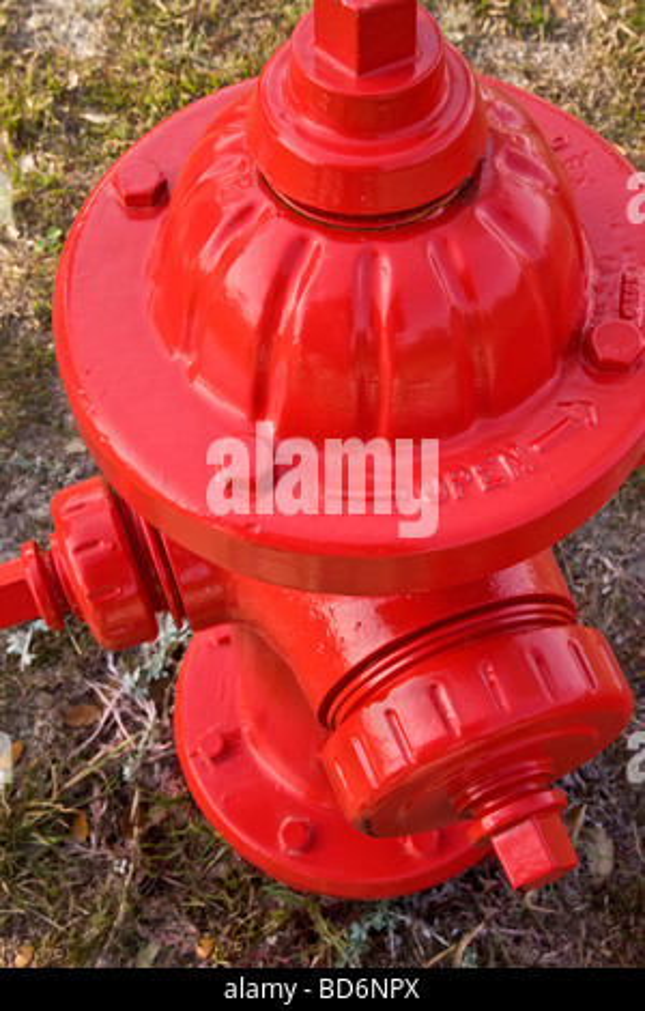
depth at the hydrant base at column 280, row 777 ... 104.9 centimeters.
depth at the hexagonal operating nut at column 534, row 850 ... 80.9 centimeters.
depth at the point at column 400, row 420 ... 71.1 centimeters.
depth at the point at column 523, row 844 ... 81.1 centimeters.
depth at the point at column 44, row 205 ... 133.4 centimeters.
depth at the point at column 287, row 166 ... 68.7 centimeters.
